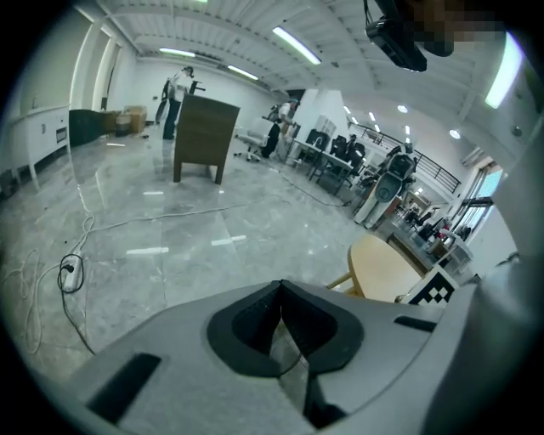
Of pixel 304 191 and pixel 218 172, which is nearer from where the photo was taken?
pixel 218 172

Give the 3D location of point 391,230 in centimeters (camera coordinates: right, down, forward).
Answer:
(221.3, 25.2, 199.6)

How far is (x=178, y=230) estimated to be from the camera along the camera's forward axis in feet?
2.087

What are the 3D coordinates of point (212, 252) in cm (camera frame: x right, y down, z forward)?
(-34.4, 18.8, 63.1)

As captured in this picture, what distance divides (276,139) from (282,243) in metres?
3.128

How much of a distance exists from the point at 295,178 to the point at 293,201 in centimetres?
115.5

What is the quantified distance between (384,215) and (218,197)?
101.85 inches

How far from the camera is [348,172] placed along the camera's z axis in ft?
8.419

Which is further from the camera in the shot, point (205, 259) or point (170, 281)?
point (205, 259)

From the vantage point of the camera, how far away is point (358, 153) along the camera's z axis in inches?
105.84

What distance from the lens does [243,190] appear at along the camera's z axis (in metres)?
1.297

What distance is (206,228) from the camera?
0.732 meters

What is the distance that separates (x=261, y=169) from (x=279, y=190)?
75.5 cm

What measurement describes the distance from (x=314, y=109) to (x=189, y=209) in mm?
4301

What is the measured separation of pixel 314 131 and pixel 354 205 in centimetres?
234.5

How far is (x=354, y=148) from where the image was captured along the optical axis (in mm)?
2731

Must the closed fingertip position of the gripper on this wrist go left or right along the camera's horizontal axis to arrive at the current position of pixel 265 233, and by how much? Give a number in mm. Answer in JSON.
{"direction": "left", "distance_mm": 88}

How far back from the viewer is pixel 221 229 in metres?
0.781

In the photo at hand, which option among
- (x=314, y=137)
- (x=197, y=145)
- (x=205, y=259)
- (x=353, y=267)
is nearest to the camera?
(x=353, y=267)

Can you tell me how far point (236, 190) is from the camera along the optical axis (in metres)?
1.250

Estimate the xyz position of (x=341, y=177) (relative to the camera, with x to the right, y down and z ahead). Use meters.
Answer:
(1.488, -0.936, 2.719)

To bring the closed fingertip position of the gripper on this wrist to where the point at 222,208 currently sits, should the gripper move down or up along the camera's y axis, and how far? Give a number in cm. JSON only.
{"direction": "up", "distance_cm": 12.3}

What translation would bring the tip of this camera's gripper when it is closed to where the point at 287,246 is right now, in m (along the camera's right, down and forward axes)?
(0.071, 0.155, 0.790)

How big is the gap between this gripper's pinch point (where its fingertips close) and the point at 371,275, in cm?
28.4

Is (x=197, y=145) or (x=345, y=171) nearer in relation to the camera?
(x=197, y=145)

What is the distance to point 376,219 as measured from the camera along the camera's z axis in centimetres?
179.7

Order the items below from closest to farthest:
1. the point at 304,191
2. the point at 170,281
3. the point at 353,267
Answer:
the point at 353,267
the point at 170,281
the point at 304,191
